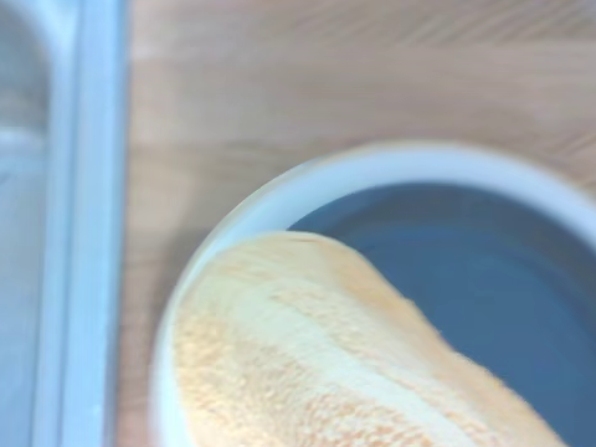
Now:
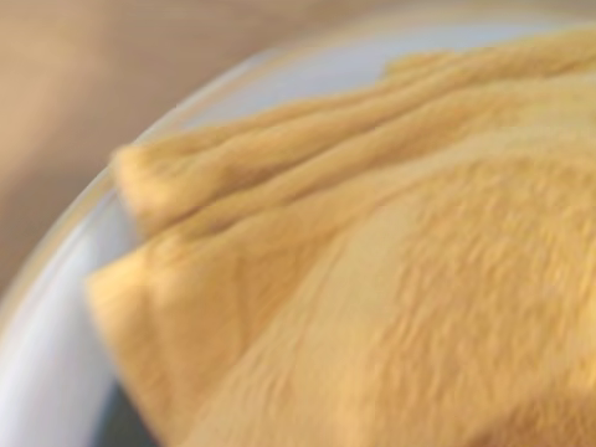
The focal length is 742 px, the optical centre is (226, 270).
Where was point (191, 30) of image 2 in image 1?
[258, 149]
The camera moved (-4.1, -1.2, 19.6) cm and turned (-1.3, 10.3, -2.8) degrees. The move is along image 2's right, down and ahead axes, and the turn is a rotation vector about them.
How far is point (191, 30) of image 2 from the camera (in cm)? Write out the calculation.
Match in image 1: (258, 149)
Lens distortion: small
Corrected for the turn = (258, 149) rotated by (1.3, -10.3, 2.8) degrees = (130, 129)
Shift in y = 129 − 30 = 99 px
Pixels from centre = 129 − 270 = -141 px
Depth = (focal length × move down − pixels from centre × move ahead) / shift = (742 × (-1.2) − (-141) × 19.6) / 99 = (-890.4 − (-2763.6)) / 99 = 1873.2 / 99 = 18.9 cm
